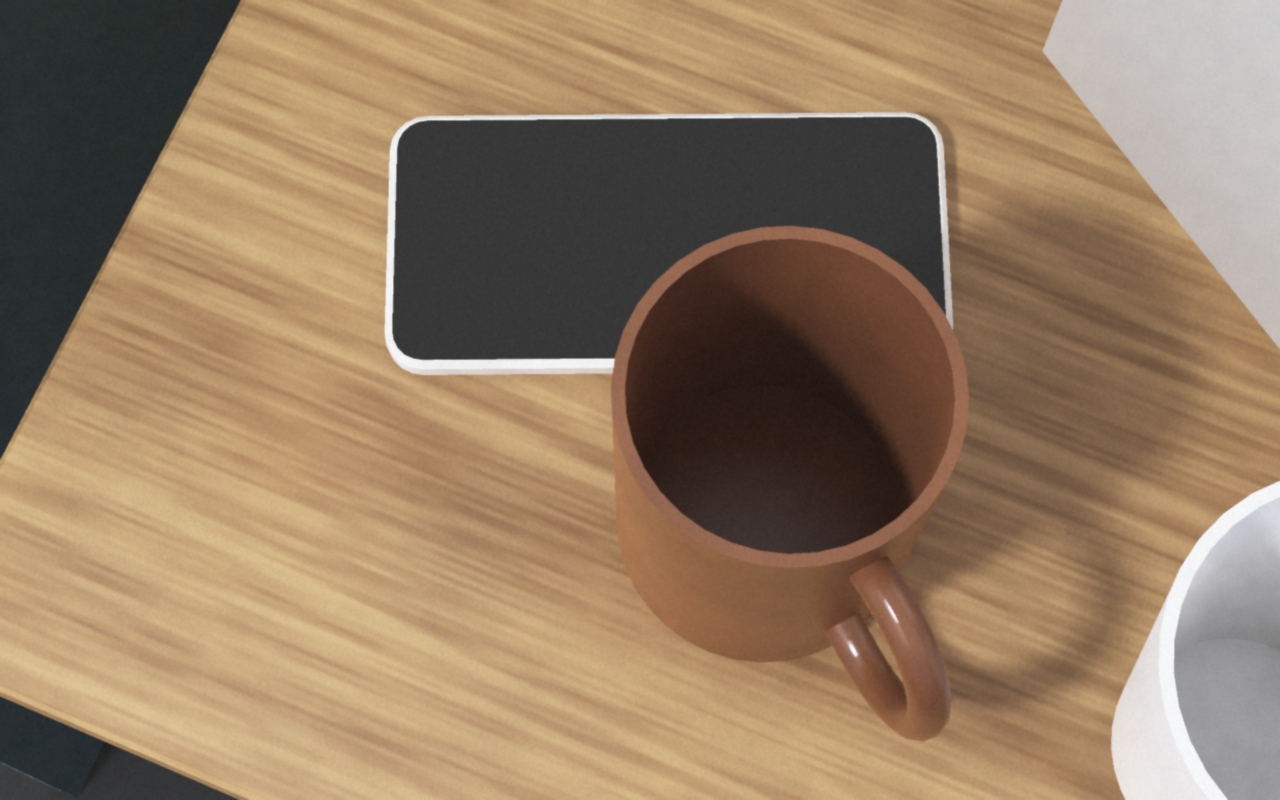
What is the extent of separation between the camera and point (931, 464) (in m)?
0.499

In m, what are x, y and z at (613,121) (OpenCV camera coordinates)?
(-0.007, -0.077, 0.597)

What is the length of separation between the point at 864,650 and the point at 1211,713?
0.313ft

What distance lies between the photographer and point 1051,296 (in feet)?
1.938

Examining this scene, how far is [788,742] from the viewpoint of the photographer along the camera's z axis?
0.555 metres

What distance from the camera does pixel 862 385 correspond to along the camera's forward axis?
1.797 feet

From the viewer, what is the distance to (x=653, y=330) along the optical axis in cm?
48.8

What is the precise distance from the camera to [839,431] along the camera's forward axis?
575 millimetres

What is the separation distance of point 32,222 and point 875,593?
0.549 meters

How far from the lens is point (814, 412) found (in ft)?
1.892

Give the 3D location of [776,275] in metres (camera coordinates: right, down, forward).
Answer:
(0.031, -0.029, 0.498)

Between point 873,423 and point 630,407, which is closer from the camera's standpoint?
point 630,407

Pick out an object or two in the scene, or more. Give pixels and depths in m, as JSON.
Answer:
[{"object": "phone", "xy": [616, 211], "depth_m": 0.589}]

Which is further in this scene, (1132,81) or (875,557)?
(1132,81)

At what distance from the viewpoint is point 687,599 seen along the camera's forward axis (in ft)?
1.692

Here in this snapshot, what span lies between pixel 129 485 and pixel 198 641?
4.7 cm

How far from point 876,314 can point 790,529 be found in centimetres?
8.7
